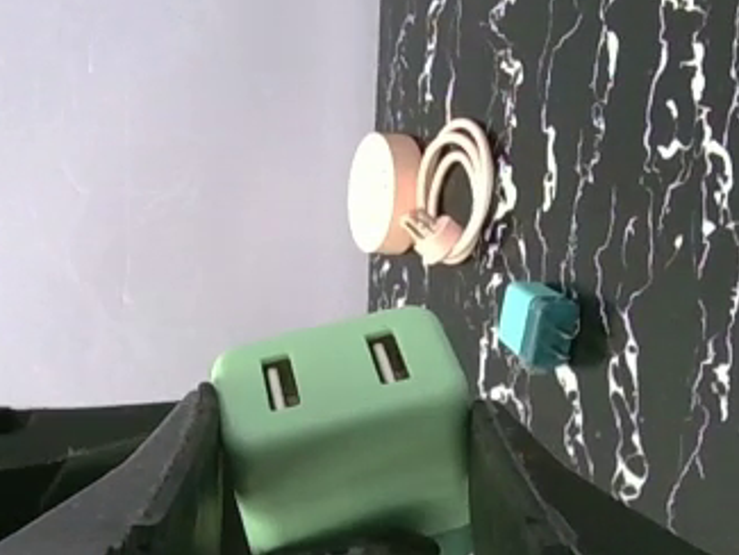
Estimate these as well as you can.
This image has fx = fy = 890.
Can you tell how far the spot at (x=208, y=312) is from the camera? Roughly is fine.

It's about 84 cm away.

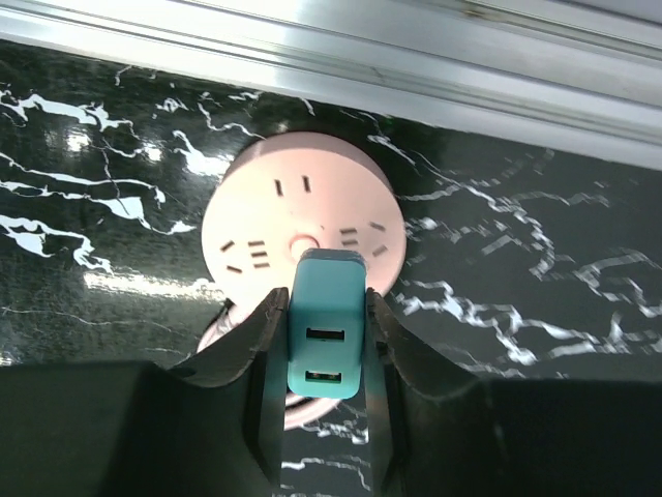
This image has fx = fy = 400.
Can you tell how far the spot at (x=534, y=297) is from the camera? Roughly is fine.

It's about 26 cm away.

